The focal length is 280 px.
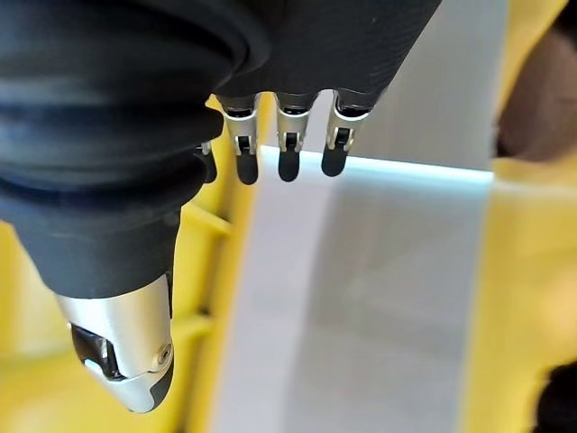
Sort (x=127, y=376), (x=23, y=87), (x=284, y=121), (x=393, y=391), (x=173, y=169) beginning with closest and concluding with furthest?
(x=23, y=87)
(x=173, y=169)
(x=127, y=376)
(x=284, y=121)
(x=393, y=391)

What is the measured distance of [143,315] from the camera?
0.301 ft

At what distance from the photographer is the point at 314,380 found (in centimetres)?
59.2

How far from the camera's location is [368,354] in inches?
22.59

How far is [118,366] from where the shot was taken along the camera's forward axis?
0.320 feet

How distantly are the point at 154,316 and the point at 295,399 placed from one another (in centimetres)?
60.3

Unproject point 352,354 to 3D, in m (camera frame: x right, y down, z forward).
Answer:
(0.157, 0.252, 0.581)

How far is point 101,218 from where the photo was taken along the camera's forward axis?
6.1 cm

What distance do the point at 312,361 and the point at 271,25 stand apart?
62.8 centimetres

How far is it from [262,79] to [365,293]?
1.865ft

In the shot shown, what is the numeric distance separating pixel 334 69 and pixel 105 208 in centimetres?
7.3

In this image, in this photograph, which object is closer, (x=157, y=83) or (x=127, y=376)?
(x=157, y=83)

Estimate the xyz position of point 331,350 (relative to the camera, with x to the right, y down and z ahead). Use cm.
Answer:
(11.7, 25.0, 59.2)

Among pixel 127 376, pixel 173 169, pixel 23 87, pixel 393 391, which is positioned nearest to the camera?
pixel 23 87

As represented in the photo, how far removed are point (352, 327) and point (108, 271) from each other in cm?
58.4

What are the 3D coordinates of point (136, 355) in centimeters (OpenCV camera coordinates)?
(-4.8, 4.3, 9.8)

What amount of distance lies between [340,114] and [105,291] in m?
0.118

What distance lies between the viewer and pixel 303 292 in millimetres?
624

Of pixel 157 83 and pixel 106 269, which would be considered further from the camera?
pixel 106 269

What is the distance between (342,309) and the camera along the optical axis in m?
0.600

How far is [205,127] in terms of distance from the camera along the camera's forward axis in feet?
0.216

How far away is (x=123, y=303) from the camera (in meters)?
0.085
